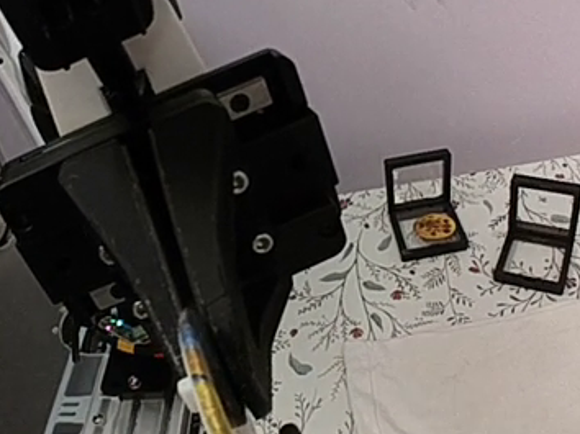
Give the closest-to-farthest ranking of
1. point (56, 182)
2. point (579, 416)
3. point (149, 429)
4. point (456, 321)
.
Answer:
point (56, 182), point (579, 416), point (149, 429), point (456, 321)

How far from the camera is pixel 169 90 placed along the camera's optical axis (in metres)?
0.167

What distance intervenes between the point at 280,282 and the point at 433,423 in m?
0.294

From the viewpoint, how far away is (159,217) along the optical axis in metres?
0.128

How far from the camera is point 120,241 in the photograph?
0.121 metres

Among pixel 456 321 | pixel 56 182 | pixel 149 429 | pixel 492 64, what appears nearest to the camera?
pixel 56 182

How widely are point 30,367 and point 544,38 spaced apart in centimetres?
67.4

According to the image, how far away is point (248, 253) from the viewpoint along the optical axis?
0.162 m

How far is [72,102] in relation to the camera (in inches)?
6.38

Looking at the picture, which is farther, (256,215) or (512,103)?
(512,103)

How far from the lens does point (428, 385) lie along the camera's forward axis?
16.93 inches

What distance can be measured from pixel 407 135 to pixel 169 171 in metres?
0.576

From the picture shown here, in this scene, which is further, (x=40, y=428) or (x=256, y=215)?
(x=40, y=428)

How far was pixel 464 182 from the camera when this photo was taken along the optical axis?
630 mm

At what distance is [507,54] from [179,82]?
0.544 m

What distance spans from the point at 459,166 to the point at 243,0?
343mm

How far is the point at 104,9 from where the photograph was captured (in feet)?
0.406

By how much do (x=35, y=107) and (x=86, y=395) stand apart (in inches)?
11.94

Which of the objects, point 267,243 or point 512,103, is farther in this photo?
point 512,103

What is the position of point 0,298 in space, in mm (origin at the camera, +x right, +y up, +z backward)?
(-339, -104, -598)

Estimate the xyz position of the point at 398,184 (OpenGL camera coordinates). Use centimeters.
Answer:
(12.0, 3.5, -60.7)

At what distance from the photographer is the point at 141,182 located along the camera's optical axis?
0.136 meters

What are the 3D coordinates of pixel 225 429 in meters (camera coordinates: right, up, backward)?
(-0.010, -0.035, -0.086)
